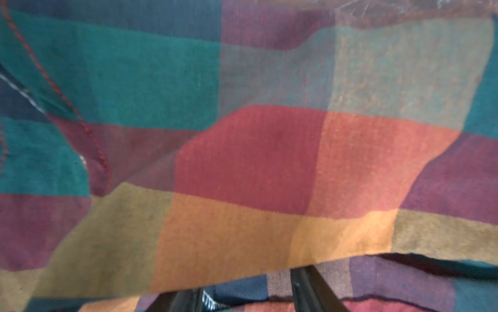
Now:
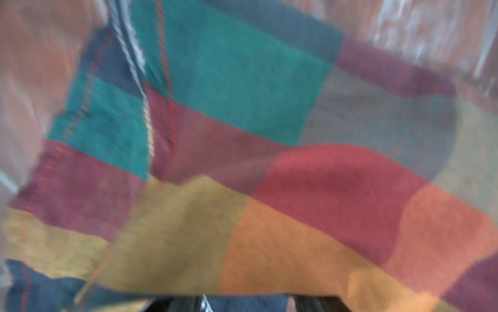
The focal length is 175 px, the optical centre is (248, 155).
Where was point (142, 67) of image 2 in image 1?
moved
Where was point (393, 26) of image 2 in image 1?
out of view
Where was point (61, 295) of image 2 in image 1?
out of view
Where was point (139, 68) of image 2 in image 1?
moved
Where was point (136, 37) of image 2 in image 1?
moved
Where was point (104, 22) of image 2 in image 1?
out of view
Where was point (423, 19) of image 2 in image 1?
out of view
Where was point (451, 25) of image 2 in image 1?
out of view
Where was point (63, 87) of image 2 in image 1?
out of view
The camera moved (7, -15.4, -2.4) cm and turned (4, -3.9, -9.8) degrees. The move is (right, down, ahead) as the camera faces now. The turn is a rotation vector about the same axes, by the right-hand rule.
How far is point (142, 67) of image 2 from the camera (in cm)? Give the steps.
Match in image 1: it moved, so can't triangulate
Depth by eye ≈ 8.1 cm
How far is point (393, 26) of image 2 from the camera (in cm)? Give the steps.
Match in image 1: out of view, so can't triangulate
Depth by eye ≈ 7.8 cm
